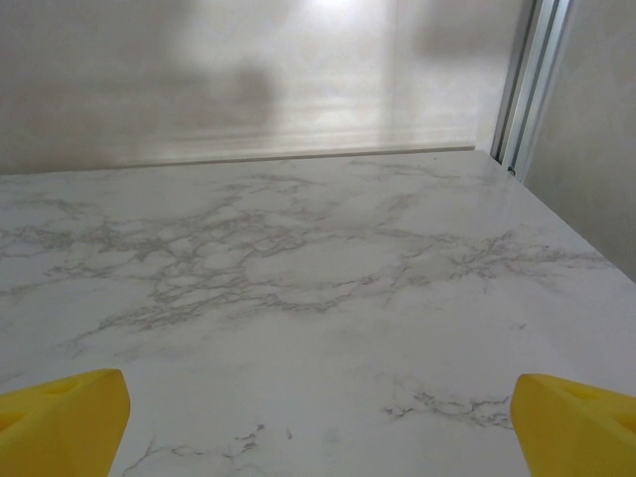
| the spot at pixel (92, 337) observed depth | 25.0 centimetres. |
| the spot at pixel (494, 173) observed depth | 43.9 centimetres. |
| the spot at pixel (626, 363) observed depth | 22.7 centimetres. |
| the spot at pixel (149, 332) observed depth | 25.3 centimetres. |
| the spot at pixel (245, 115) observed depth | 45.9 centimetres. |
